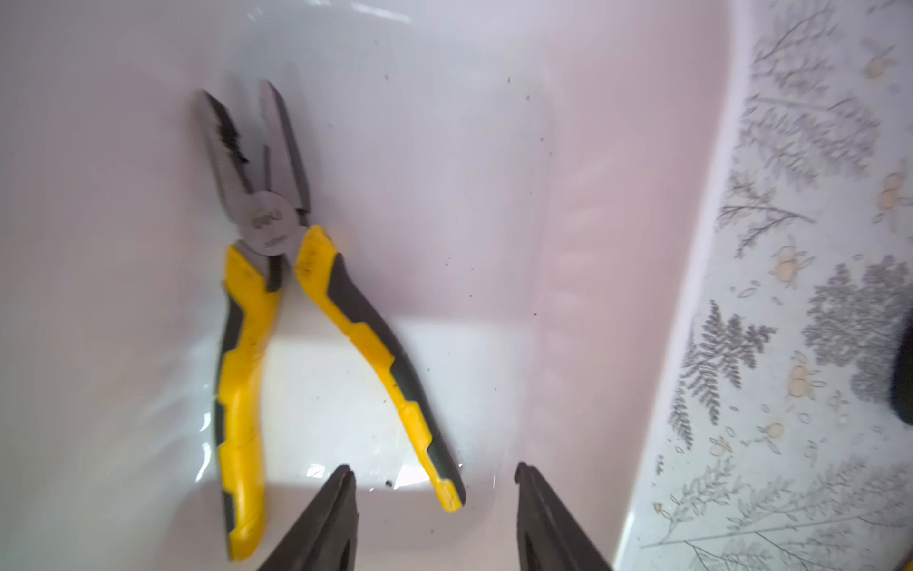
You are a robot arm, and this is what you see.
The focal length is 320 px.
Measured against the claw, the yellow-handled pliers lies left.
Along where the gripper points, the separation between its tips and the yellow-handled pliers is 49 millimetres.
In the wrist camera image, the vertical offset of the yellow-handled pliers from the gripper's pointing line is 62 millimetres up.
